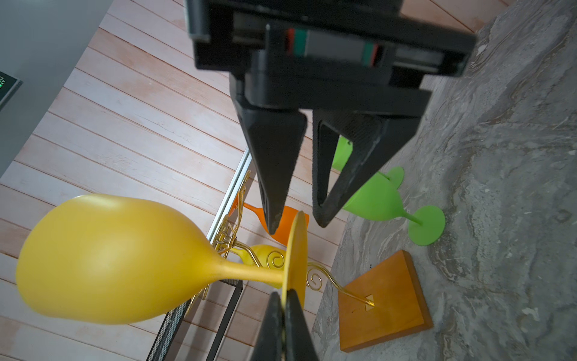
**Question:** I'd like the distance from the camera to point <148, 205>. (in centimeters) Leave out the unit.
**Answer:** 11.4

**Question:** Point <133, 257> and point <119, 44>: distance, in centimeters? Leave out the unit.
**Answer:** 79.1

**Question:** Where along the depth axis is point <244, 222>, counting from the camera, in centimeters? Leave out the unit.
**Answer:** 61.9

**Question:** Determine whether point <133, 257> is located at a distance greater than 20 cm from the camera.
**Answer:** no

